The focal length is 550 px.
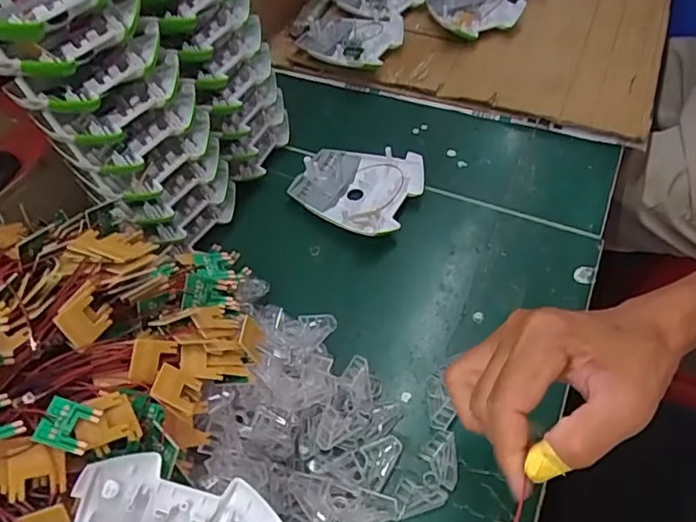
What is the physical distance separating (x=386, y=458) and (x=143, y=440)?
0.154m

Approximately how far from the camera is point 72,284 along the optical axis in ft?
1.062

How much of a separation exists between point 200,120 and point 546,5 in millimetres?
490

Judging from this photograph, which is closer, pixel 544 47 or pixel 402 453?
pixel 402 453

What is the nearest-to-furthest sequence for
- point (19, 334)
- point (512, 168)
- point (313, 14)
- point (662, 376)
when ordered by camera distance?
point (662, 376), point (19, 334), point (512, 168), point (313, 14)

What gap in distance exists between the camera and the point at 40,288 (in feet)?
1.050

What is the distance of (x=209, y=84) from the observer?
1.418 ft

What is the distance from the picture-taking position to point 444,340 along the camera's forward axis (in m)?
0.420

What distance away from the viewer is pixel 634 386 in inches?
10.03

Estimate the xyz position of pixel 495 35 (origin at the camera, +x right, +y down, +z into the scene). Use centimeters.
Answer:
(17.9, -27.2, 65.6)

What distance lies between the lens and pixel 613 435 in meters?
0.245

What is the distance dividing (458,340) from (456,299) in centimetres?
3.6

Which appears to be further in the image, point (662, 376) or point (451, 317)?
point (451, 317)

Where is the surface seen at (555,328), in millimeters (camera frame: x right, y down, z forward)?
(101, 33, 264)

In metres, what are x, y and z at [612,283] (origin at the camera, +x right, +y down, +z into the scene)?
(0.385, 0.033, 0.788)

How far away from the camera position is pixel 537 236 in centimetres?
47.7

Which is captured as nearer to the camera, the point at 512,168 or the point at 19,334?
the point at 19,334

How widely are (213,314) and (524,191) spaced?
1.020ft

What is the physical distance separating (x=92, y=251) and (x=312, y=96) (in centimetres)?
35.4

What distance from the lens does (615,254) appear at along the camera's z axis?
0.805m

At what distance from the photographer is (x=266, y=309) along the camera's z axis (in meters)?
0.425

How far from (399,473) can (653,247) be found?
0.594 metres

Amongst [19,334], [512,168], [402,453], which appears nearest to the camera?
[19,334]
